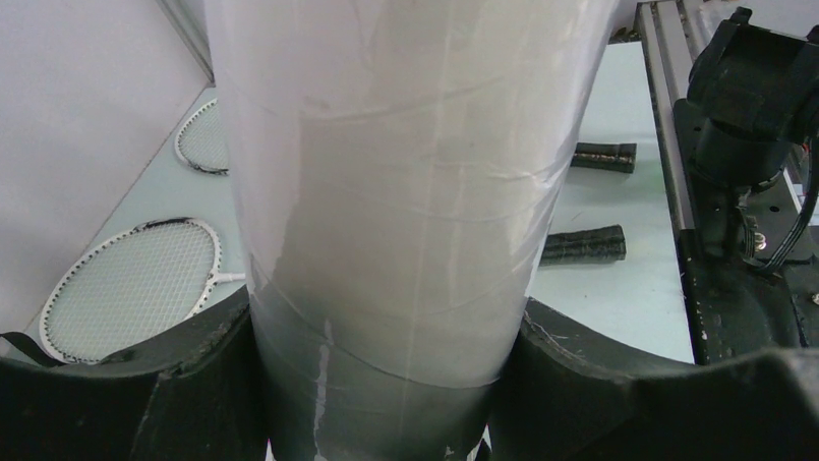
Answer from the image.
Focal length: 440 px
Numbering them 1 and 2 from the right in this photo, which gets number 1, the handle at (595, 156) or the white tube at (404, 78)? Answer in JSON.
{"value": "the handle"}
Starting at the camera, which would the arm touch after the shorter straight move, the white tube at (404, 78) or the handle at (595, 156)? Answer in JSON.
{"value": "the white tube"}
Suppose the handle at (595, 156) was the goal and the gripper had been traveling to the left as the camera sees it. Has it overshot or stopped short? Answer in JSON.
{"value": "overshot"}
